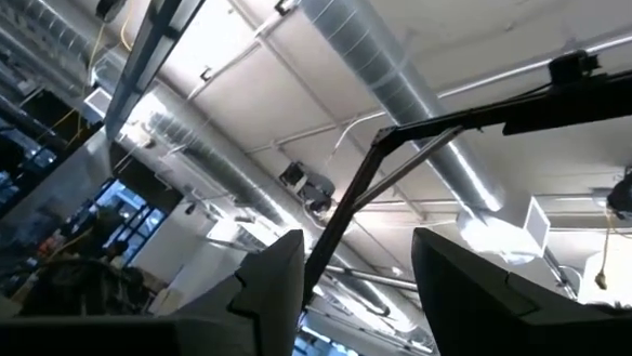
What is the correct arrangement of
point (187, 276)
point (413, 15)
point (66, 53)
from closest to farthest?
1. point (413, 15)
2. point (66, 53)
3. point (187, 276)

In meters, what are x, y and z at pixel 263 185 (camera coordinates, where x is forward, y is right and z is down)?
(4.540, -0.675, 0.097)

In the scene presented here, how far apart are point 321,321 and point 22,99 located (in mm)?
5490

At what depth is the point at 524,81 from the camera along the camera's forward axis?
6.283 feet

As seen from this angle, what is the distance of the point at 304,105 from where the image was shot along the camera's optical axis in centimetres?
309.4

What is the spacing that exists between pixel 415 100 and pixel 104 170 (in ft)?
4.812

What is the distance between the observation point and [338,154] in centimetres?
346.1

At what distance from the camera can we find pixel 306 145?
363.2 centimetres

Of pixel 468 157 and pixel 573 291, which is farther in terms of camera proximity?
pixel 573 291

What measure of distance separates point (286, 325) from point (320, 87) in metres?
2.843

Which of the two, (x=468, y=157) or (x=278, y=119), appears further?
(x=278, y=119)

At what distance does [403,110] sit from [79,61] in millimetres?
3715

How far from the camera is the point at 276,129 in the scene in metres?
3.637

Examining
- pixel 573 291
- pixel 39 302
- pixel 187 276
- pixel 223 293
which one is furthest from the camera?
pixel 187 276

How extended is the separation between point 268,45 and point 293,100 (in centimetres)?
53.9

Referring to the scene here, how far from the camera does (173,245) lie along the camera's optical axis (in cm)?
536.1

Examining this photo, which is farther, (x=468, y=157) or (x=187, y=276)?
(x=187, y=276)

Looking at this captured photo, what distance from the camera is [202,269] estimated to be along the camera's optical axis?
5414mm

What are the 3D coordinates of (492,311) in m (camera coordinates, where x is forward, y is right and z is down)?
(0.063, 0.032, 0.024)

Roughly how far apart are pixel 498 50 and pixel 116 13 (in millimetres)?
3475

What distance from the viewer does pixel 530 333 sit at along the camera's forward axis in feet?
0.174

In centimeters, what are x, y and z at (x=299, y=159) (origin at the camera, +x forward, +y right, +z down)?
(394.6, -18.7, -20.6)

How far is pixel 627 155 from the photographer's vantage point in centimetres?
195.4
